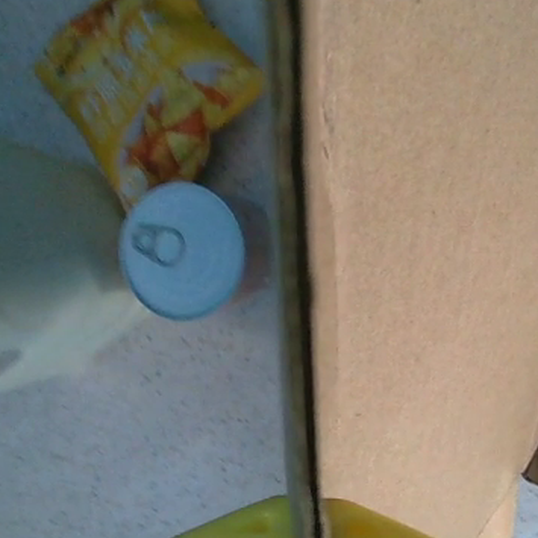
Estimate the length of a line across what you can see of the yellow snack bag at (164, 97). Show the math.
Physical size ≈ 11.9 cm
Endpoints: (99, 0), (205, 157)
Apparent size = √((205 - 99)² + (157 - 0)²) = 189 px
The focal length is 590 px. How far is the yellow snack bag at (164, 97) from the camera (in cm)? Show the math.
Distance from the camera = focal length · physical size / apparent size = 590 · 11.9 / 189 = 37.1 cm
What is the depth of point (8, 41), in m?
0.420
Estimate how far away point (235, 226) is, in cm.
31.0
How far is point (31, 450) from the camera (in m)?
0.442
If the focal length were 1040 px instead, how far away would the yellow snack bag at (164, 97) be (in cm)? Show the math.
Distance from the camera = focal length · physical size / apparent size = 1040 · 11.9 / 189 = 65.5 cm
